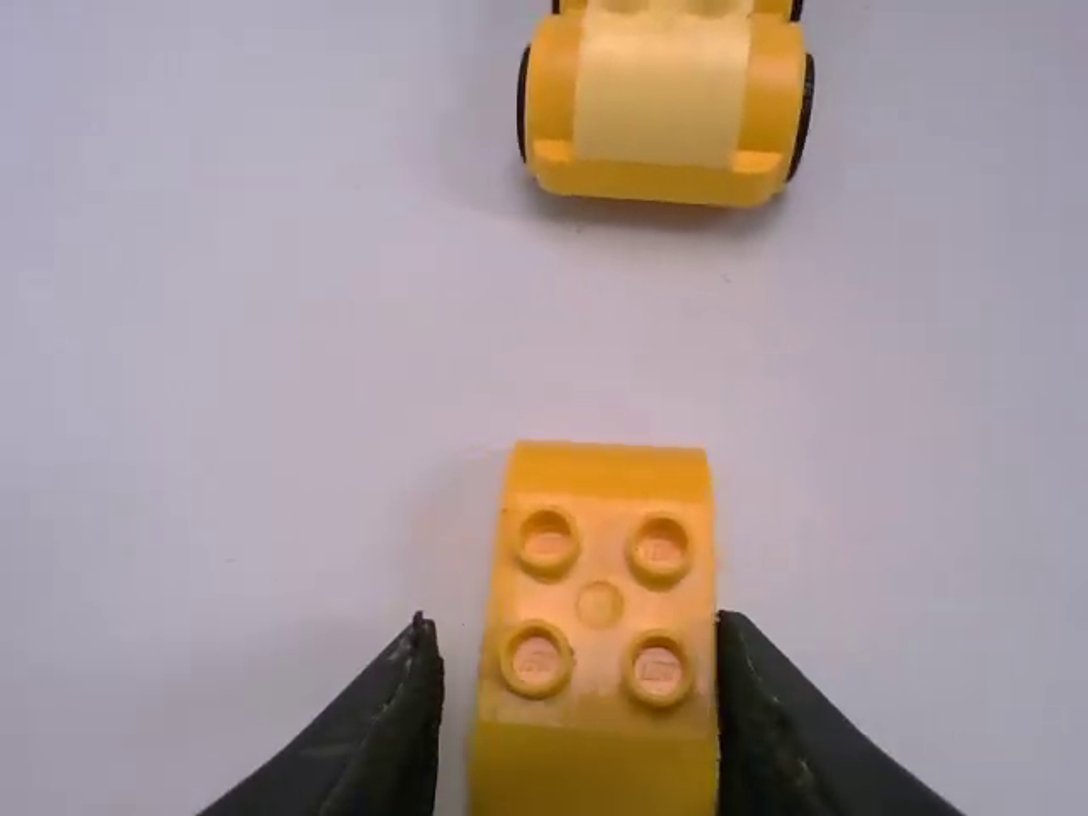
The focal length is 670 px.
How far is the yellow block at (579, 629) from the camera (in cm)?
8.6
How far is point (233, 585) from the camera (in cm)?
11.7
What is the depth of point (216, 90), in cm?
18.5
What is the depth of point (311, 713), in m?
0.107
